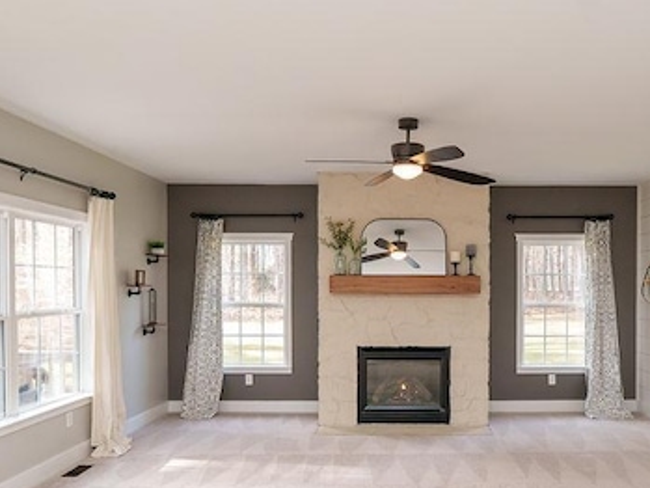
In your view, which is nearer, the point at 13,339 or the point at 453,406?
the point at 13,339

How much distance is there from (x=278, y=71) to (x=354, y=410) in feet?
12.7

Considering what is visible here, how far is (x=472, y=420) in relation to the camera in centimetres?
600

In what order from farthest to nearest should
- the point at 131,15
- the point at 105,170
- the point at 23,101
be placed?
1. the point at 105,170
2. the point at 23,101
3. the point at 131,15

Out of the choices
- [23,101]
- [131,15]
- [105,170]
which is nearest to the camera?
[131,15]

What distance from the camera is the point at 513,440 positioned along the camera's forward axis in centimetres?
551

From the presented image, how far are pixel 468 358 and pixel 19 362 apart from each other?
162 inches

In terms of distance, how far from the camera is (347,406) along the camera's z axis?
20.3 ft

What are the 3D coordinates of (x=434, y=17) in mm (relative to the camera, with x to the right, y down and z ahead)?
(527, -1049, 2790)

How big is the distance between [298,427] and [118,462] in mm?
1901

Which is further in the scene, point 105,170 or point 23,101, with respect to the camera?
point 105,170

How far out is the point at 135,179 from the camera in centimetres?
668

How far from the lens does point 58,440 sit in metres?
5.02

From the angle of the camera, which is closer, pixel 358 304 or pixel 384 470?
pixel 384 470

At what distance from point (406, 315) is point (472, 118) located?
2.60 metres

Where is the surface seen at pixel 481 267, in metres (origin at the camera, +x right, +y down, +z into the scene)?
(1.71, 0.26, 6.17)

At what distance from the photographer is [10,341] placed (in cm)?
461

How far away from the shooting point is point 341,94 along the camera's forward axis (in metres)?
3.90

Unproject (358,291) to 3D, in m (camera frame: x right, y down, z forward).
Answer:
(0.38, 0.52, 6.20)

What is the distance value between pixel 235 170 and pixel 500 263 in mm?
3285

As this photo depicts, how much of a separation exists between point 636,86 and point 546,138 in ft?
4.18

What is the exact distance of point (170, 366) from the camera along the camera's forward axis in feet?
23.9

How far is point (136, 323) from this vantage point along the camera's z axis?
6.61 metres
